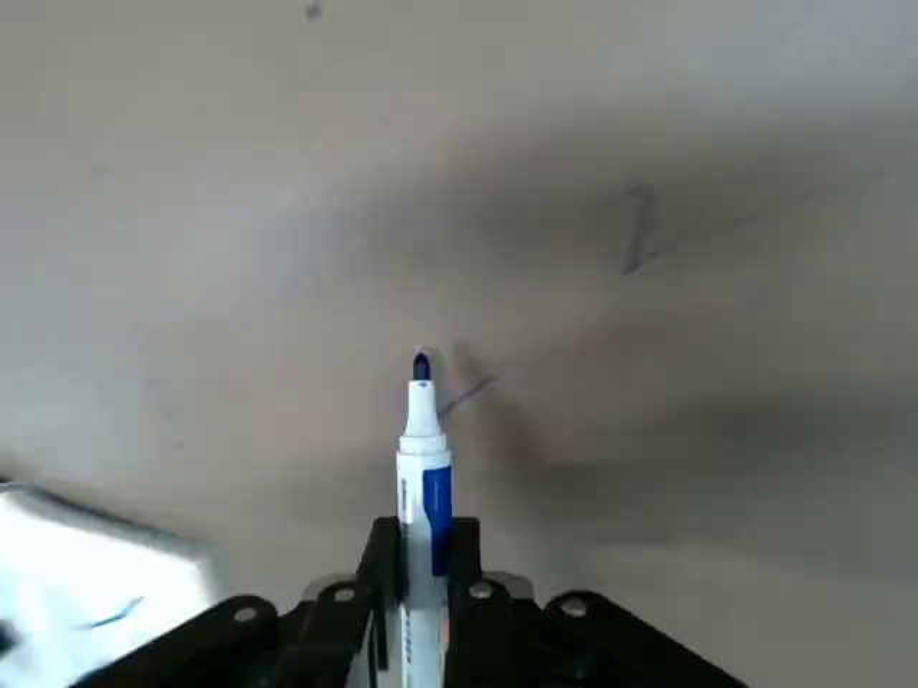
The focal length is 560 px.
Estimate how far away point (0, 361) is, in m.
0.263
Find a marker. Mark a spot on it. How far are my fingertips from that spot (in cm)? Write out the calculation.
Where the fingertips would meet: at (430, 541), depth ≈ 15.6 cm
Marker: at (425, 462), depth ≈ 14.0 cm
Ahead = object depth − fingertip depth = 14.0 − 15.6 = -1.6 cm
Right of the fingertips ≈ 0.0 cm
Down from the fingertips ≈ -2.5 cm
Distance = √(ahead² + right² + down²) = √((-1.6)² + 0.0² + (-2.5)²) = 3.0 cm
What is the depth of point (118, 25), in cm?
16.5
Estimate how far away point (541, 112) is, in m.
0.125
